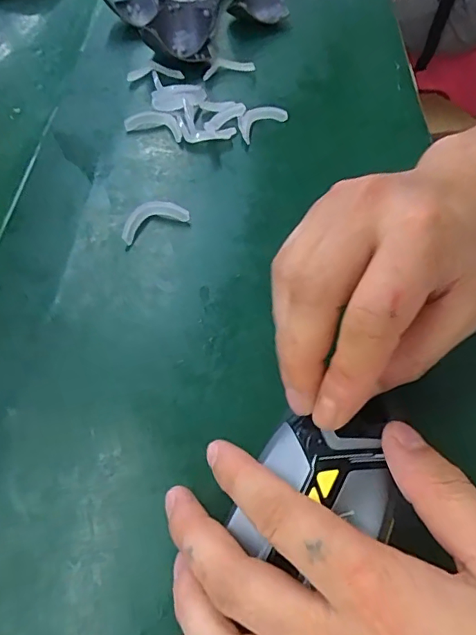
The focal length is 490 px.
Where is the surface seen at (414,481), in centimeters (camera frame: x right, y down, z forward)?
(6.9, 6.4, 19.1)

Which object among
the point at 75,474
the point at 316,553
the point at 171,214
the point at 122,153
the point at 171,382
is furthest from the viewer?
the point at 122,153

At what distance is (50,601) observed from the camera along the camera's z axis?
0.208 metres

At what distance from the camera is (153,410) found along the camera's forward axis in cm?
25.6

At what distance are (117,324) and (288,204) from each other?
0.147 meters

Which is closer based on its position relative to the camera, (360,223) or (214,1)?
(360,223)

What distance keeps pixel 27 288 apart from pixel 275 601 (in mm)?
223

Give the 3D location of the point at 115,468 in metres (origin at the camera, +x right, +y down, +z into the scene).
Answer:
(-0.060, 0.074, 0.239)

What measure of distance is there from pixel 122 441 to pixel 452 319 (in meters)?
0.167

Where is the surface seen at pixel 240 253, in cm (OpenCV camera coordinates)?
(0.2, -4.1, 31.5)

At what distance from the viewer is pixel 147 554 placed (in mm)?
219

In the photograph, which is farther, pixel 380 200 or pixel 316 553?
pixel 380 200

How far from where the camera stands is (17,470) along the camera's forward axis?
238 millimetres

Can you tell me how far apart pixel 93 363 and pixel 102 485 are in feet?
0.225

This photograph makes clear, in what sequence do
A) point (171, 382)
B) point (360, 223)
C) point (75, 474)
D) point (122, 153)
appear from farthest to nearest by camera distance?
point (122, 153)
point (171, 382)
point (75, 474)
point (360, 223)

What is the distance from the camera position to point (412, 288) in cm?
18.7

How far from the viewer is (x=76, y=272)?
30.4 cm

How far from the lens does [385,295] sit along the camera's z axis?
7.30 inches

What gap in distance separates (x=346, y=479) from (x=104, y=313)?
0.545 ft

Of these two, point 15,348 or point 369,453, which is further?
point 15,348

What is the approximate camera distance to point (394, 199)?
0.204 meters

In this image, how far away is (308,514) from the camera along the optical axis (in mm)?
181

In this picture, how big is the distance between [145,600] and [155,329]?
5.42 inches
